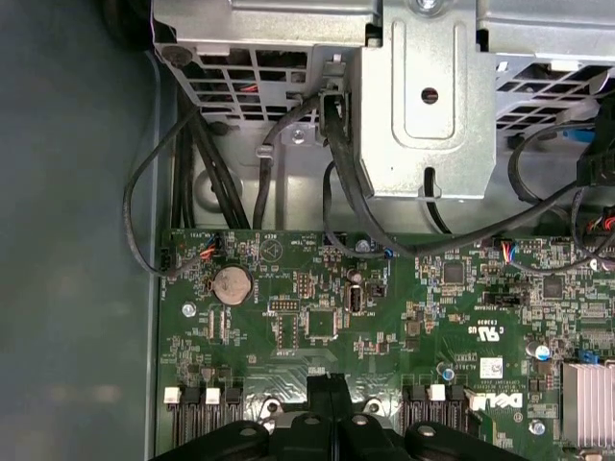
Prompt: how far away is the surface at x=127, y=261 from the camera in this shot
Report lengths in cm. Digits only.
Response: 17.2

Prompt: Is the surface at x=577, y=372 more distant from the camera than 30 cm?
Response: No.

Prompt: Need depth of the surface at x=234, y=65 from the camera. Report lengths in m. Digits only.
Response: 0.152

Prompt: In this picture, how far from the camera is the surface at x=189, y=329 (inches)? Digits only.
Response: 8.1

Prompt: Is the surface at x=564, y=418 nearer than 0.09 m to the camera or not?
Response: No.

